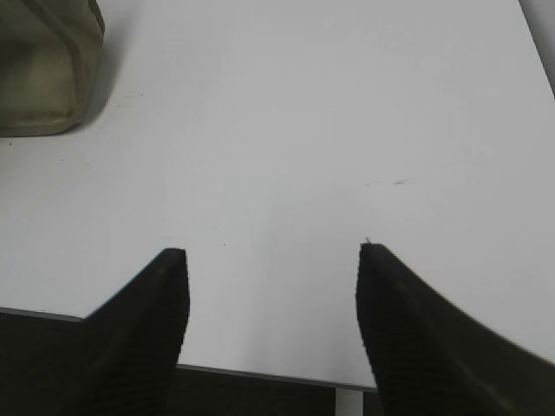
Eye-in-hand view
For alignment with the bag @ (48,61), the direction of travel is left.
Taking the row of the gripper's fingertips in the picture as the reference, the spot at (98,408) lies below it.
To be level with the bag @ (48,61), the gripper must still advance 29.3cm.
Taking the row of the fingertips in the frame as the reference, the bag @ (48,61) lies above it.
